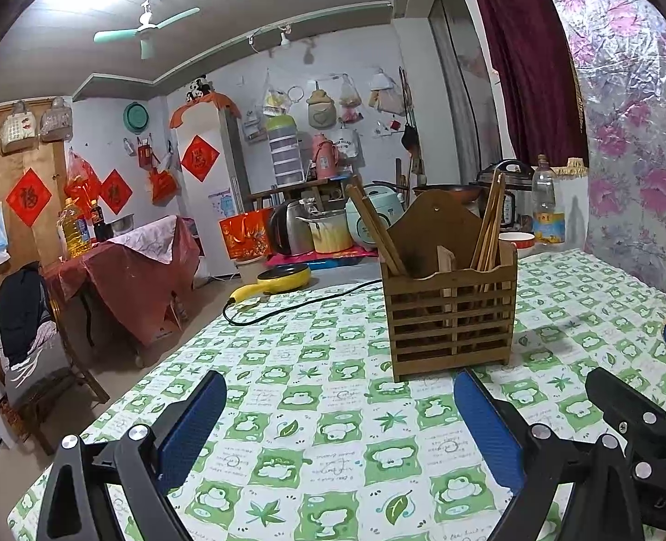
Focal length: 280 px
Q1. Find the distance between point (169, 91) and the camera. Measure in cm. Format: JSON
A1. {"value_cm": 229.0}

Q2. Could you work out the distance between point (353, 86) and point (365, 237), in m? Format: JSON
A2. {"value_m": 1.948}

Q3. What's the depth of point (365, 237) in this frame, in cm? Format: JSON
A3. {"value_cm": 96.6}

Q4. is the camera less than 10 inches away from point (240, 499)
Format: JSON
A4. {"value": true}

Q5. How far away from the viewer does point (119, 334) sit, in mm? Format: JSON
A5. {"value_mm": 1763}

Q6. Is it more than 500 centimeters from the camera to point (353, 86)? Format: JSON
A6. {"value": false}

